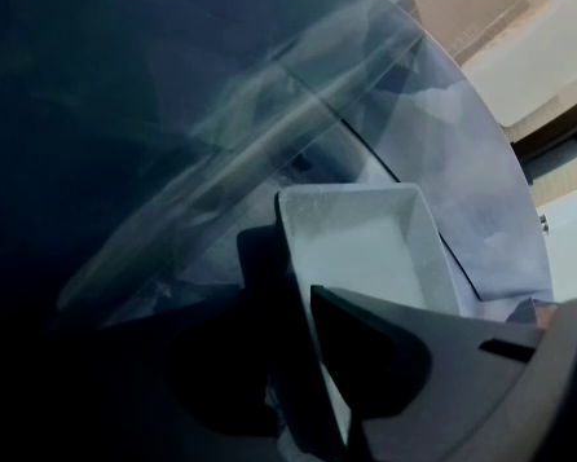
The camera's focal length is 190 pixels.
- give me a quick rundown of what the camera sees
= Dark gripper fingers reach in from the bottom, next to a pale tray-like container with rounded corners. Around it is a shiny, see-through or reflective surface with a thin dark line across it. The left side is very dark, and the upper right corner is brighter with beige and white areas.
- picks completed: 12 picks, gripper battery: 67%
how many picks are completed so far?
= 12 picks
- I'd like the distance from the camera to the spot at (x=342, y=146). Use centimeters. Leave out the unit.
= 20
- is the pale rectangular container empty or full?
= looks empty
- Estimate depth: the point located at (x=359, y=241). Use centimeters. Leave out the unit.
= 16
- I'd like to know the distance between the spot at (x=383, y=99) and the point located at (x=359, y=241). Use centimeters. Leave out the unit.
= 15
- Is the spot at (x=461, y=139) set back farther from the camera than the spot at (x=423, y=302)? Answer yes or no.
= no
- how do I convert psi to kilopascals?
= Multiply the psi value by about 6.895 to get kilopascals.
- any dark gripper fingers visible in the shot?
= yes, near the bottom
